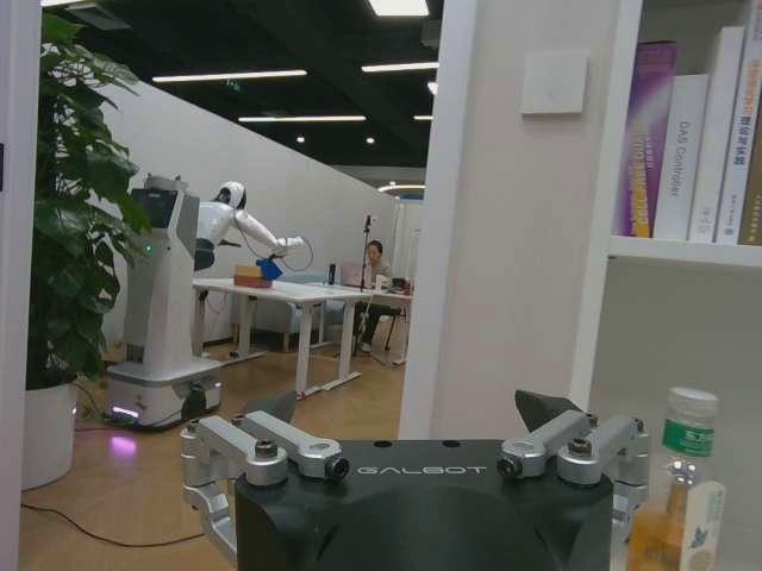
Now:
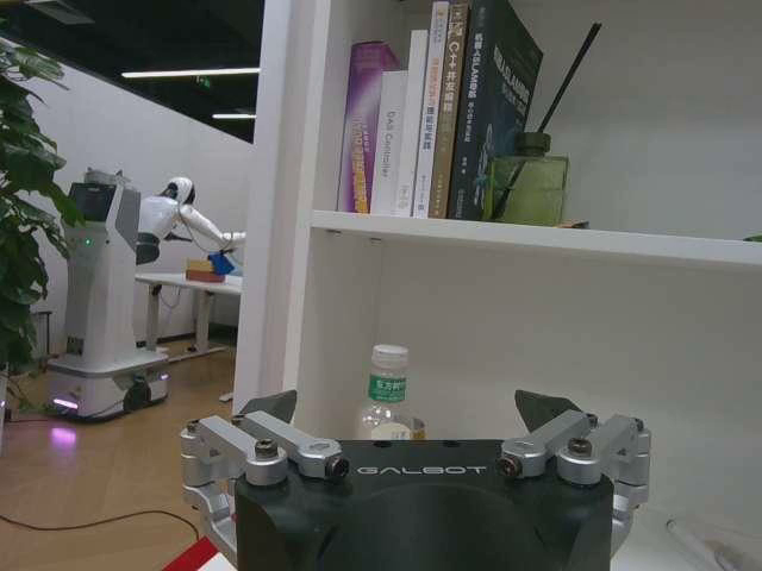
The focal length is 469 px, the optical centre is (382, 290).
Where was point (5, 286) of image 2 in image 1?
[82, 295]
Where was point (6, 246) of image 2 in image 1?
[83, 254]
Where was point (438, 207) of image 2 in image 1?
[754, 232]
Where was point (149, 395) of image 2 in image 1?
[204, 404]
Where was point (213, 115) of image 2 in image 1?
[240, 119]
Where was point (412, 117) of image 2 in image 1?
[718, 128]
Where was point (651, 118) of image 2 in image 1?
out of view
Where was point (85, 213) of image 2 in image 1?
[150, 220]
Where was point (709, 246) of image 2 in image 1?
out of view
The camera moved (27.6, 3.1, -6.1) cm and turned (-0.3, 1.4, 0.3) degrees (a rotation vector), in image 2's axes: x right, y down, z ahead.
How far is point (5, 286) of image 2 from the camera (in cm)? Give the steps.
In image 1: (82, 295)
Lens distortion: small
Corrected for the turn = (82, 295) rotated by (0.3, -1.4, -0.3) degrees = (66, 294)
Parallax in x = 66 − 5 = 61 px
Pixels from centre = 66 − 382 = -316 px
Depth = (focal length × move right − pixels from centre × move ahead) / parallax = (469 × 27.6 − (-316) × (-6.1)) / 61 = (12944.4 − 1927.6) / 61 = 11016.8 / 61 = 180.6 cm
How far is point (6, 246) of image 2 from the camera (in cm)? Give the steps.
In image 1: (83, 254)
Lens distortion: small
Corrected for the turn = (83, 254) rotated by (0.3, -1.4, -0.3) degrees = (66, 253)
Parallax in x = 66 − 6 = 60 px
Pixels from centre = 66 − 382 = -316 px
Depth = (focal length × move right − pixels from centre × move ahead) / parallax = (469 × 27.6 − (-316) × (-6.1)) / 60 = (12944.4 − 1927.6) / 60 = 11016.8 / 60 = 183.6 cm
